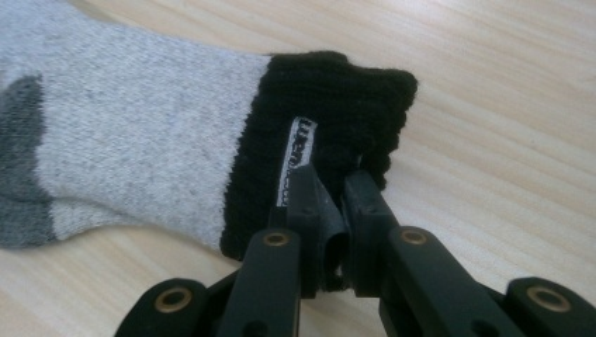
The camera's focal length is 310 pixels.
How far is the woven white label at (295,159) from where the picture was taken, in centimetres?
11.8 cm
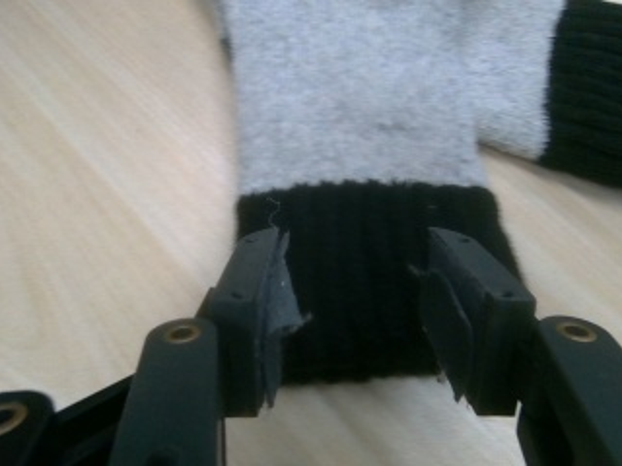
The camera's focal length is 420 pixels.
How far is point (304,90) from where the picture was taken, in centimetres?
14.9 cm
